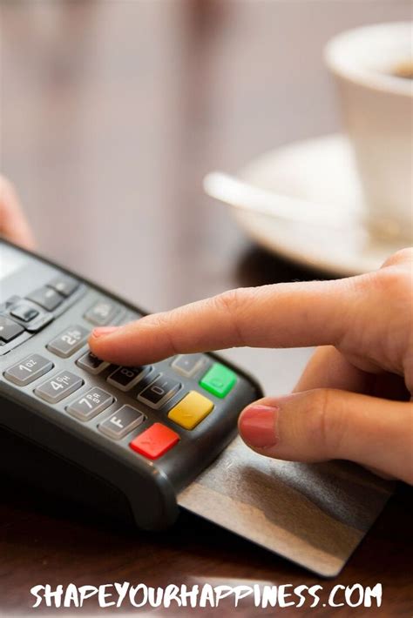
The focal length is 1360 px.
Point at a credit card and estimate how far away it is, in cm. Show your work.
Position in the image: (289, 505)
Edges: (186, 487), (375, 519)
Size in the image = sqrt((375 - 186)^2 + (519 - 487)^2) = 192 px
Actual size ≈ 5.8 cm
Distance from the camera = focal length * actual size / size in the image = 1360 * 5.8 / 192 = 41.1 cm
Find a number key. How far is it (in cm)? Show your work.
Position in the image: (28, 370)
Edges: (4, 377), (50, 361)
Size in the image = sqrt((50 - 4)^2 + (377 - 361)^2) = 49 px
Actual size ≈ 1.5 cm
Distance from the camera = focal length * actual size / size in the image = 1360 * 1.5 / 49 = 41.6 cm
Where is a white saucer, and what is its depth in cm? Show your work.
Position in the image: (324, 189)
Edges: (272, 151), (361, 272)
Size in the image = sqrt((361 - 272)^2 + (272 - 151)^2) = 150 px
Actual size ≈ 7.0 cm
Distance from the camera = focal length * actual size / size in the image = 1360 * 7.0 / 150 = 63.5 cm
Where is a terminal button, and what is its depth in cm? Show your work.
Position in the image: (154, 441)
Edges: (132, 448), (177, 433)
Size in the image = sqrt((177 - 132)^2 + (448 - 433)^2) = 47 px
Actual size ≈ 1.4 cm
Distance from the camera = focal length * actual size / size in the image = 1360 * 1.4 / 47 = 40.5 cm
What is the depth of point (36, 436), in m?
0.40
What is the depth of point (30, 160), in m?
0.66
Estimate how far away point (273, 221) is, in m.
0.59
